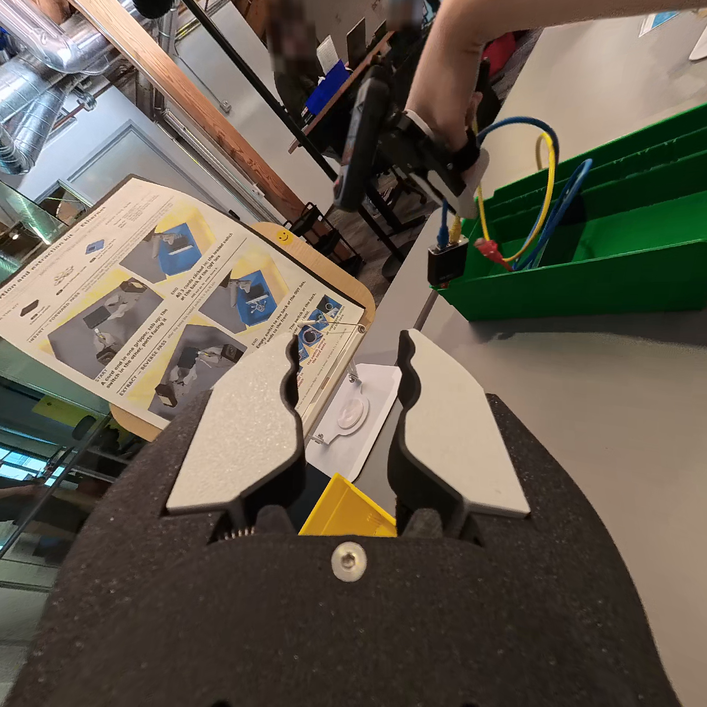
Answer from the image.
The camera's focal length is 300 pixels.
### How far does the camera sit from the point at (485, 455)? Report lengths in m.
Maybe 0.072 m.

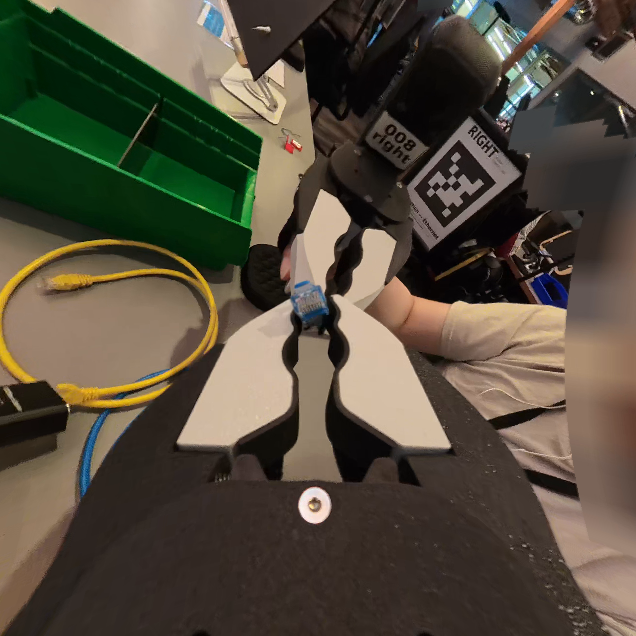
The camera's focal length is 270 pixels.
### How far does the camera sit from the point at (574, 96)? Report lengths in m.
Maybe 4.746 m.

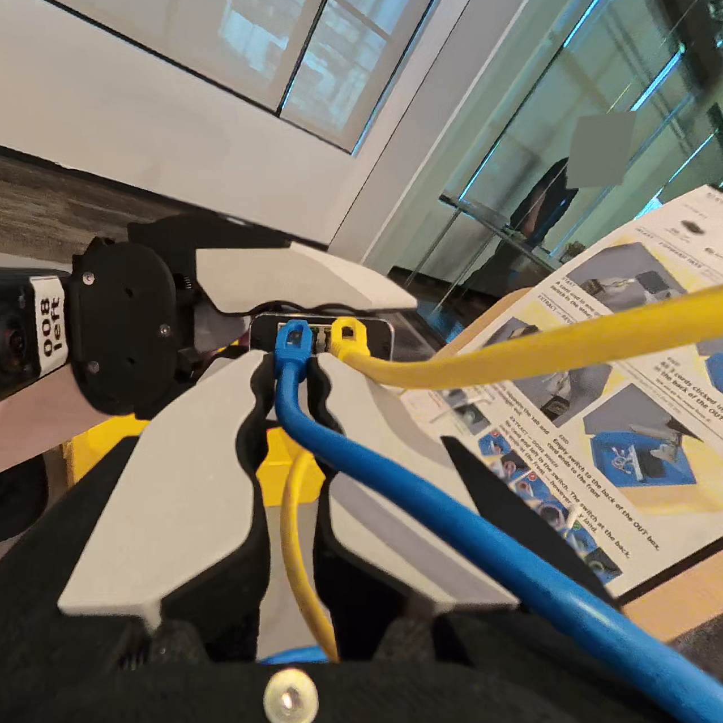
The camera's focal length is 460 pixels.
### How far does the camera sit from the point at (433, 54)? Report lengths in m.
Maybe 3.313 m.

